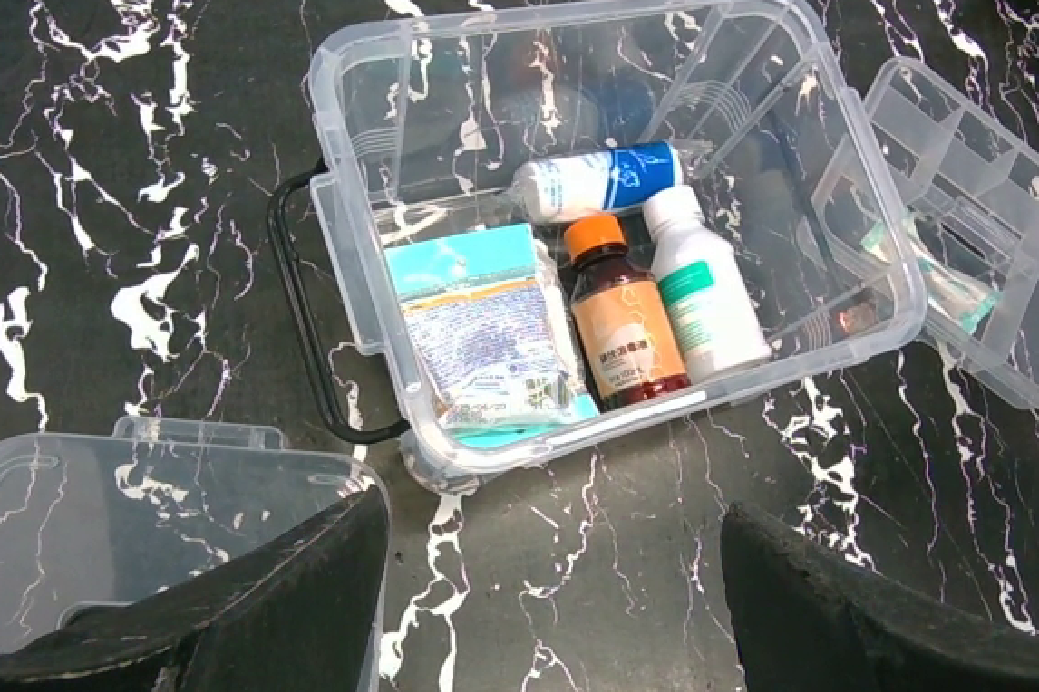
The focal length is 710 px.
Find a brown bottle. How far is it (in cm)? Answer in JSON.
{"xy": [621, 326], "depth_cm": 33.7}
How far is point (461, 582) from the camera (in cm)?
33.9
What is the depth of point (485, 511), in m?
0.348
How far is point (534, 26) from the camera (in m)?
0.268
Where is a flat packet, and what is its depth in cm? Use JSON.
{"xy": [477, 326], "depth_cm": 31.6}
